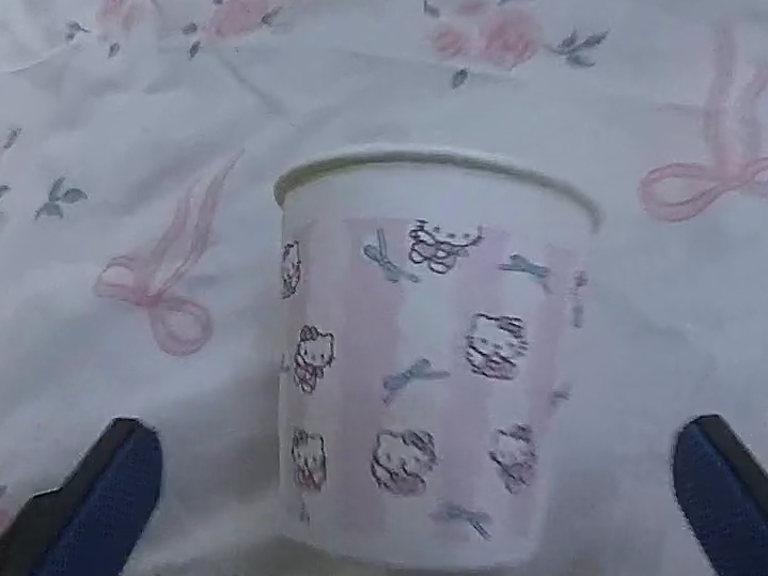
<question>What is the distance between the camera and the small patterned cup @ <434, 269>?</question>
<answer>0.108 metres</answer>
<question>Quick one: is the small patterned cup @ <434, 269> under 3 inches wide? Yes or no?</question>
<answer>yes</answer>
